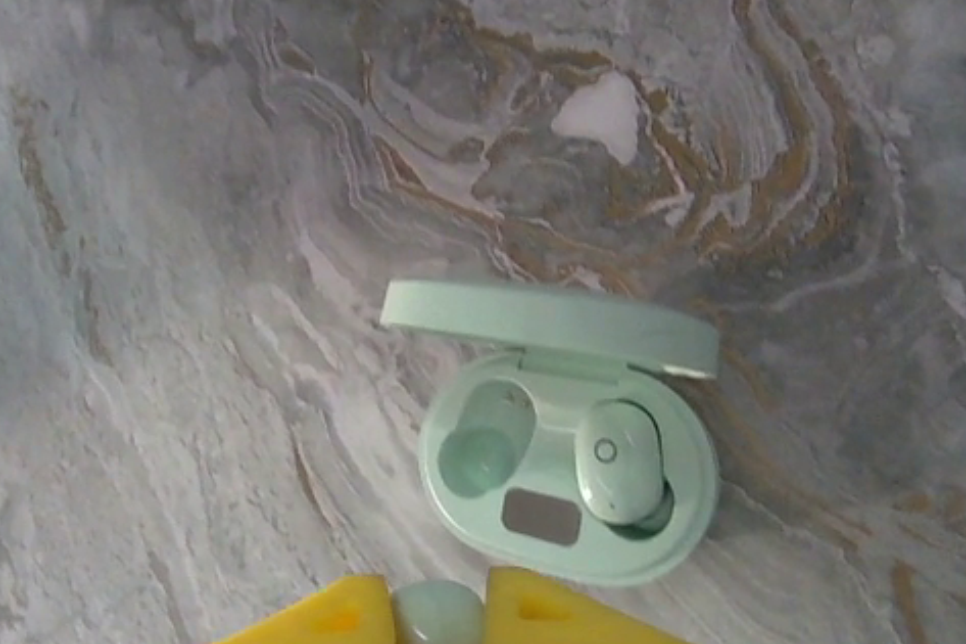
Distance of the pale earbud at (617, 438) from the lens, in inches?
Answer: Roughly 5.6 inches
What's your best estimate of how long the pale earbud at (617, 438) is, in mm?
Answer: Roughly 22 millimetres
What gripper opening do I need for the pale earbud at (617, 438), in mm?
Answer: Roughly 15 millimetres
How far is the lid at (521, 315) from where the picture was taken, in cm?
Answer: Roughly 12.1 centimetres
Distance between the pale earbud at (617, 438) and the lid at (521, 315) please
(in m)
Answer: Roughly 0.036 metres
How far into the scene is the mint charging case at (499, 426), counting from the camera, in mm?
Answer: Roughly 159 millimetres
